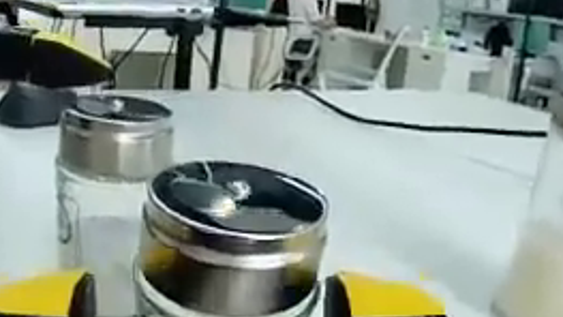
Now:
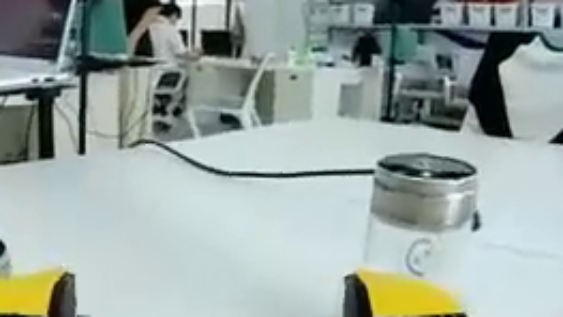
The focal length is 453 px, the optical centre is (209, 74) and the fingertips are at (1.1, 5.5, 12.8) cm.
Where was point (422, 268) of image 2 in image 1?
out of view
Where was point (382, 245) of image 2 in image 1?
[554, 175]
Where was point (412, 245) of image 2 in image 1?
out of view
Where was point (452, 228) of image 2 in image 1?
out of view
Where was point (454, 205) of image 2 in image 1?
out of view
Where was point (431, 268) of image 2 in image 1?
out of view
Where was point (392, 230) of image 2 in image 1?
out of view
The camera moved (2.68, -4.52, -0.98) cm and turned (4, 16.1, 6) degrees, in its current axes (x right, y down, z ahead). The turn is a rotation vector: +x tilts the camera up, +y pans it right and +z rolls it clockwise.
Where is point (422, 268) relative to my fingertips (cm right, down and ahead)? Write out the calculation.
Same point in image 1: out of view, so can't triangulate
Depth by eye ≈ 18.0 cm
Right of the camera ≈ 9.9 cm
Down from the camera ≈ 9.1 cm
From the fingertips = (right, down, depth) - fingertips = (9.9, 9.1, 18.0) - (1.1, 5.5, 12.8) = (8.8, 3.6, 5.2) cm
Between the fingers? no
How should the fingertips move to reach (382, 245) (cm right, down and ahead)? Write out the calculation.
Same point in image 1: (554, 175)
Lens distortion: too large to triangulate
Depth by eye ≈ 19.5 cm
Right of the camera ≈ 8.3 cm
Down from the camera ≈ 8.2 cm
From the fingertips = (right, down, depth) - fingertips = (8.3, 8.2, 19.5) - (1.1, 5.5, 12.8) = (7.2, 2.7, 6.7) cm
Between the fingers? no
